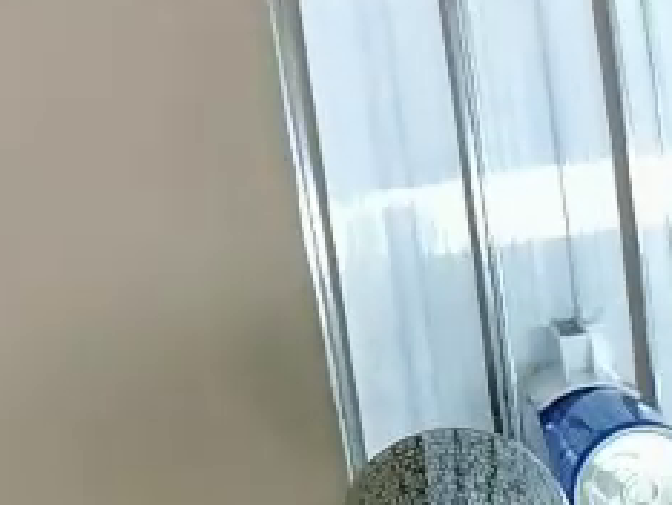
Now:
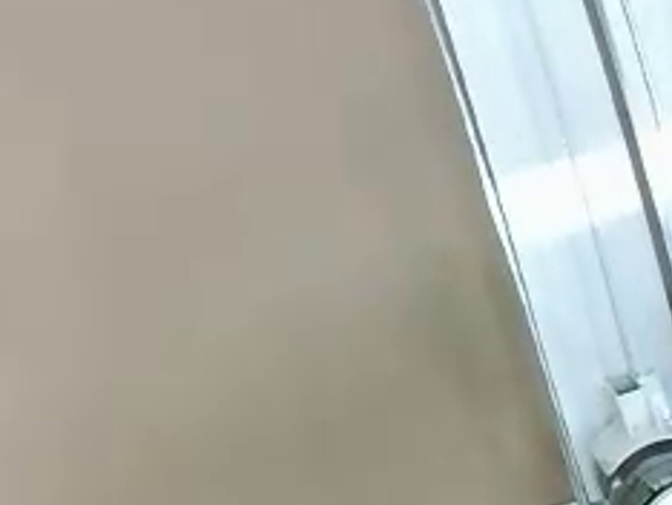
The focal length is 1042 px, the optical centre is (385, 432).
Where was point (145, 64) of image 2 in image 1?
[12, 74]
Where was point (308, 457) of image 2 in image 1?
[119, 479]
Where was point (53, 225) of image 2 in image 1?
out of view
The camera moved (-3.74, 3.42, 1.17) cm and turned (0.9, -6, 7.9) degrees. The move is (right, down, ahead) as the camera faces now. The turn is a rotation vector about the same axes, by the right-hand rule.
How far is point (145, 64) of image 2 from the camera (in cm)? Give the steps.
Match in image 1: (12, 74)
Lens distortion: too large to triangulate
Depth by eye ≈ 47.4 cm
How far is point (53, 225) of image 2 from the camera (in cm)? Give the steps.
Match in image 1: out of view, so can't triangulate
Depth by eye ≈ 49.4 cm
